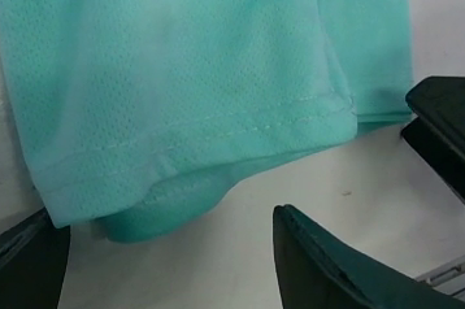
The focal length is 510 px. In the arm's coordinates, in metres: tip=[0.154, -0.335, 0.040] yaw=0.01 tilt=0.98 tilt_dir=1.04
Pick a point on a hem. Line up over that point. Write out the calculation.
Hem: pixel (191, 142)
Going straight down, the gripper lands at: (159, 209)
Error right in the image ≈ 0.006 m
Error up in the image ≈ 0.020 m
Image right, in the arm's axes = (cos(yaw), sin(yaw)) = (cos(0.01), sin(0.01)) = (1.000, 0.010)
Image up, in the arm's axes = (-sin(yaw), cos(yaw)) = (-0.010, 1.000)
Move = error right · image right + error up · image up = 0.006 · (1.000, 0.010) + 0.020 · (-0.010, 1.000) = (0.006, 0.020) m
New position = tip + move = (0.154, -0.335) + (0.006, 0.020) = (0.160, -0.315) m
Distance to move = √(0.006² + 0.020²) = 0.021 m
Lined up before moving (within 0.02 m)? 0.021 ≥ 0.02, so no
